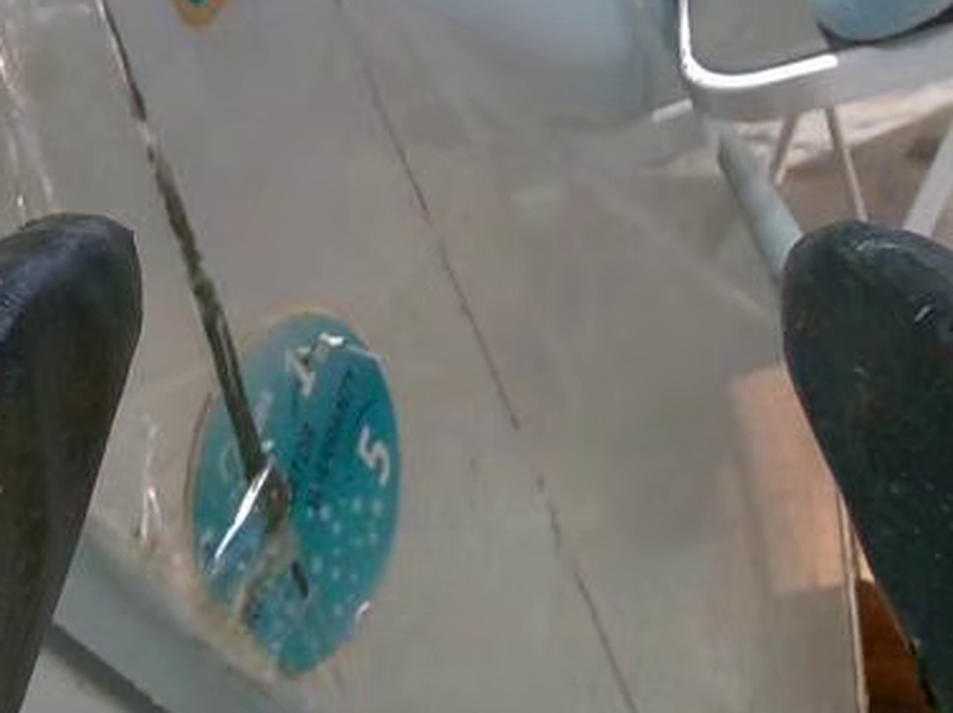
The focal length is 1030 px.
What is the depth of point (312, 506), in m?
0.23
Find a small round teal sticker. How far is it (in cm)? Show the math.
Position in the image: (302, 582)
Edge pixels: (294, 317), (294, 673)
Size in pixels = 673 - 317 = 356 px
Physical size ≈ 7.5 cm
Depth = focal length * physical size / size in pixels = 1030 * 7.5 / 356 = 21.7 cm
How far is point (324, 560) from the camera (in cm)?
22.5
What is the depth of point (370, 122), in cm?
29.2
